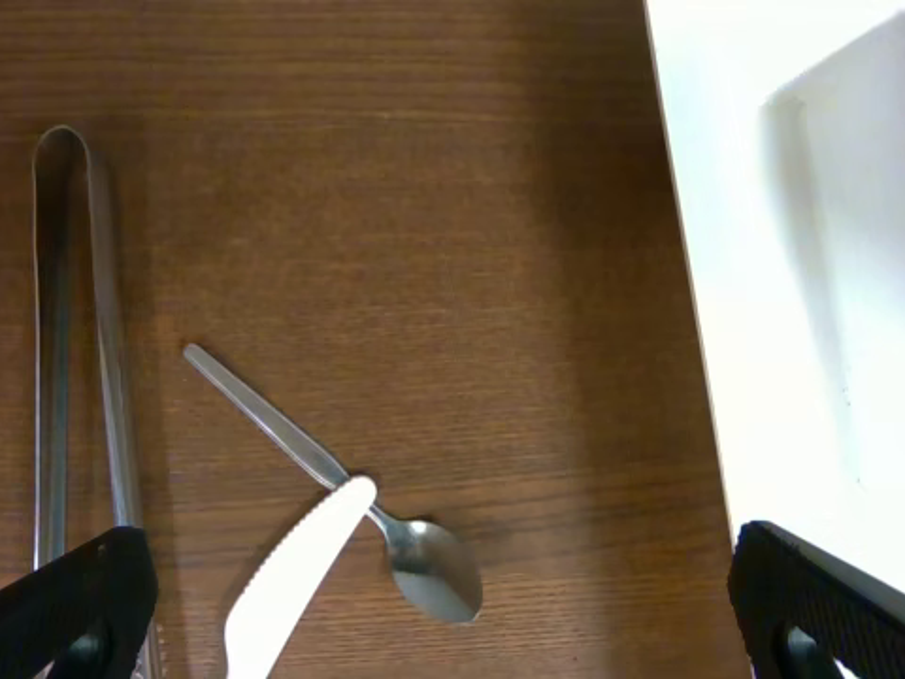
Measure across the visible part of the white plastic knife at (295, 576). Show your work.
Actual size ≈ 2.1 cm
Edge pixels: (266, 558), (316, 589)
Size in pixels = √((316 − 266)² + (589 − 558)²) = 59 px
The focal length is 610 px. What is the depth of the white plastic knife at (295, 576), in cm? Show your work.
Distance from the camera = focal length × actual size / size in pixels = 610 × 2.1 / 59 = 21.7 cm
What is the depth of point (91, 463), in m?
0.221
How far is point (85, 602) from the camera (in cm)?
7.8
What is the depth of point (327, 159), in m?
0.237
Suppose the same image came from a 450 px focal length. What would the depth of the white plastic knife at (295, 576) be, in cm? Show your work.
Distance from the camera = focal length × actual size / size in pixels = 450 × 2.1 / 59 = 16.0 cm
